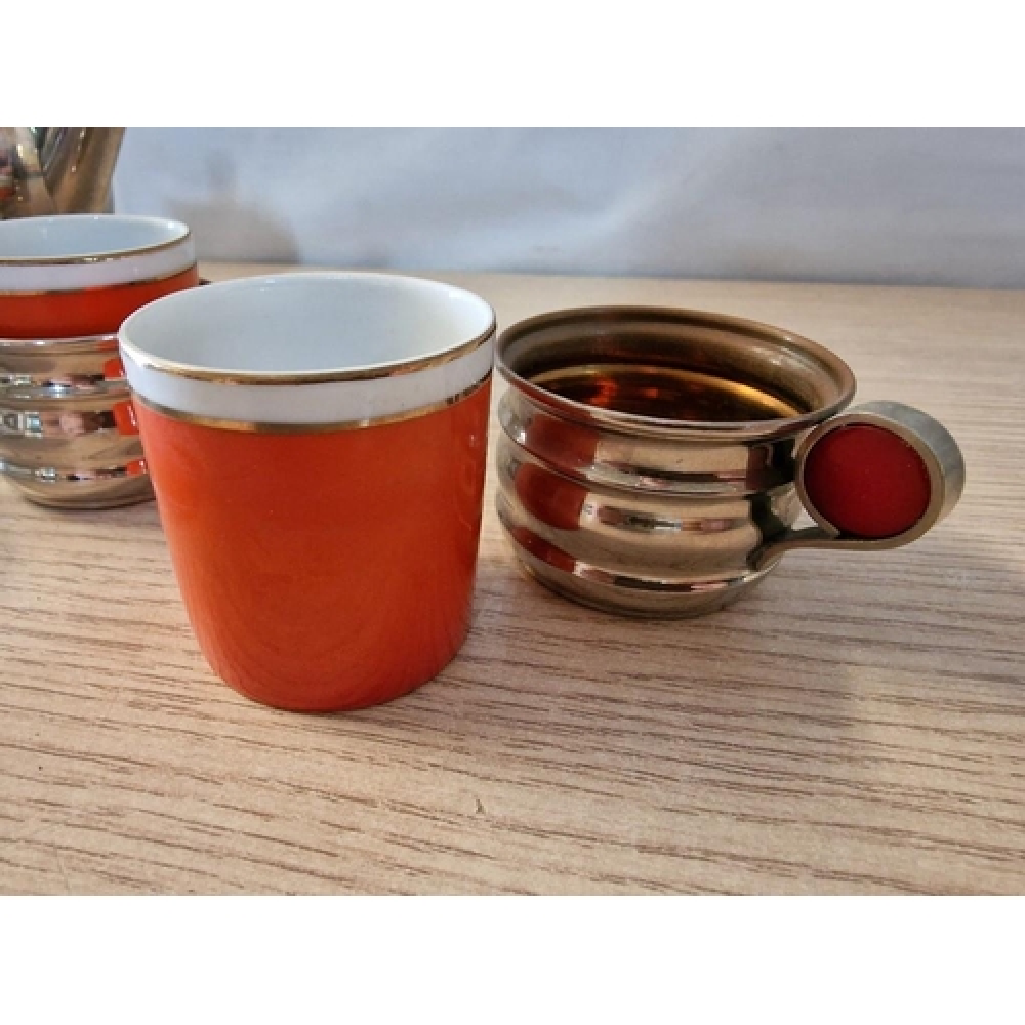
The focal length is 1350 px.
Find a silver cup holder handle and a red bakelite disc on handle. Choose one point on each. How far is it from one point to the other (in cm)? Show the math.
Silver cup holder handle: pixel (872, 480), depth ≈ 23.1 cm
Red bakelite disc on handle: pixel (868, 482), depth ≈ 23.2 cm
Gap across the image ≈ 0.1 cm
Depth gap = 23.2 - 23.1 = 0.1 cm
Distance = √(gap across the image² + depth gap²) = √(0.1² + 0.1²) = 0.1 cm
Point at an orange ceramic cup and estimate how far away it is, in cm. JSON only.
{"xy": [320, 474], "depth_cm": 20.8}
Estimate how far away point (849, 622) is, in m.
0.260
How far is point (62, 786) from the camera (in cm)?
21.8
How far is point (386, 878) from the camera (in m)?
0.205
